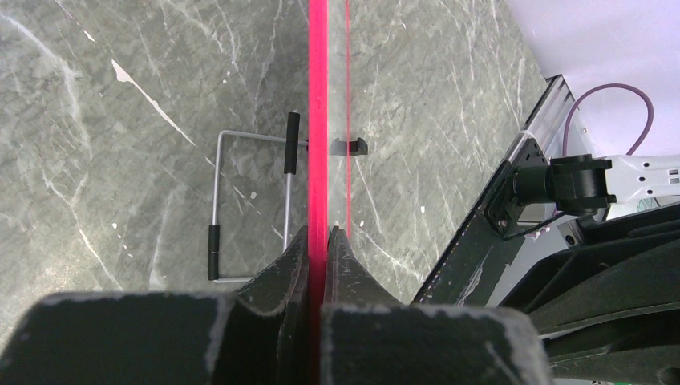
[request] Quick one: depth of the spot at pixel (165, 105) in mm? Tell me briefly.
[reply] I'd say 327 mm.
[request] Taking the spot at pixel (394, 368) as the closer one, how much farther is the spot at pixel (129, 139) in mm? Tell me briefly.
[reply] 280 mm.
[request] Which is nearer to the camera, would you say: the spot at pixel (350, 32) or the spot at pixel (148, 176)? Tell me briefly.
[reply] Closer: the spot at pixel (148, 176)
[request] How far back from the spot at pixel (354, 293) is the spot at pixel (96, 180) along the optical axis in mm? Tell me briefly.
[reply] It's 216 mm farther away.
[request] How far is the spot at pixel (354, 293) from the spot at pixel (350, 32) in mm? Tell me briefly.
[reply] That's roughly 433 mm.
